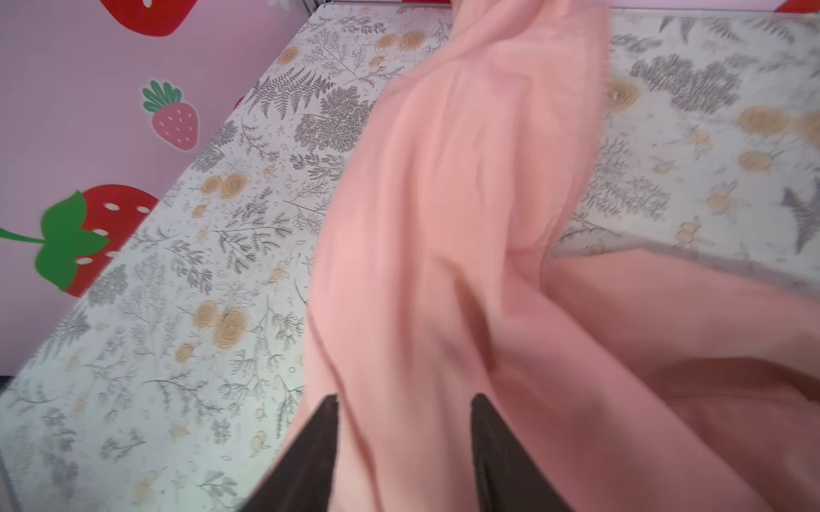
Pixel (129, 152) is 3.5 centimeters above the tabletop.
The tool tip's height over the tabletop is 13.4 centimeters.
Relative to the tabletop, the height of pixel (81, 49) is 13.1 centimeters.
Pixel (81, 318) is 0.0 centimeters above the tabletop.
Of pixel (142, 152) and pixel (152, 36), pixel (152, 36) is higher.
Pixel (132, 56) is 9.9 centimeters above the tabletop.
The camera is 23.7 centimeters above the tabletop.
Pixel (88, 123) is 8.5 centimeters above the tabletop.
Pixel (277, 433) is 0.0 centimeters above the tabletop.
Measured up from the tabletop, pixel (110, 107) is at 8.0 centimeters.
